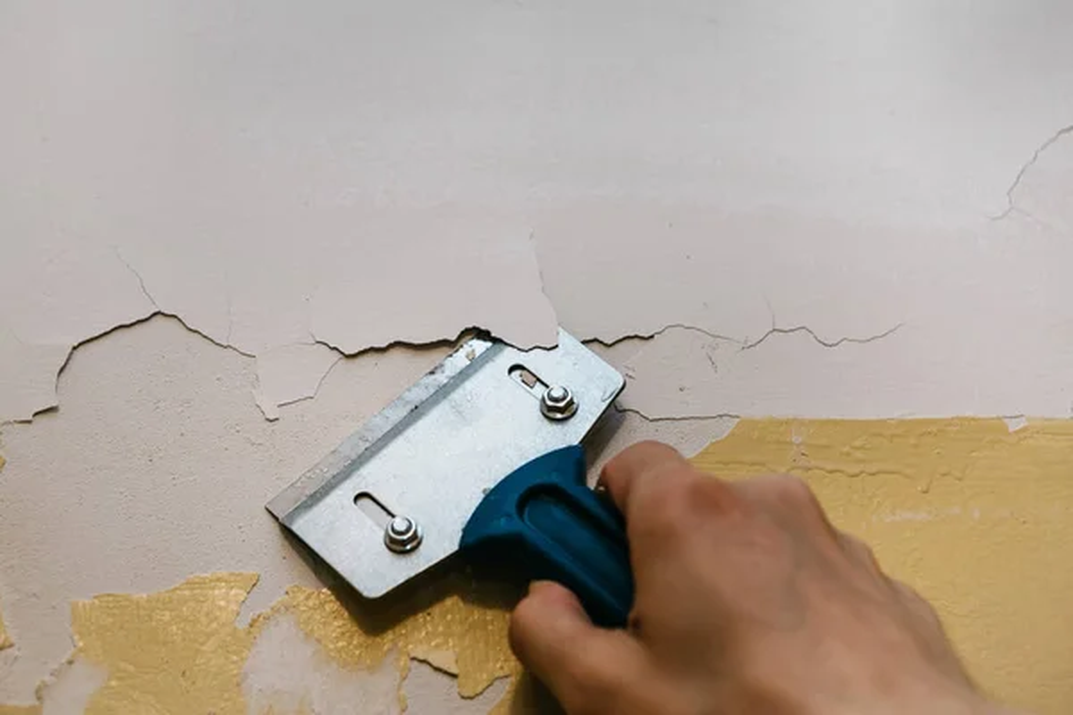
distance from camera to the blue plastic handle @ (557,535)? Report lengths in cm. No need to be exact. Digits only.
43
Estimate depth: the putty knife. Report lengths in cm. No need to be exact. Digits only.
45
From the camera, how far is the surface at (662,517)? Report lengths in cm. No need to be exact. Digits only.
41
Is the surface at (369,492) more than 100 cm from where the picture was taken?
No.
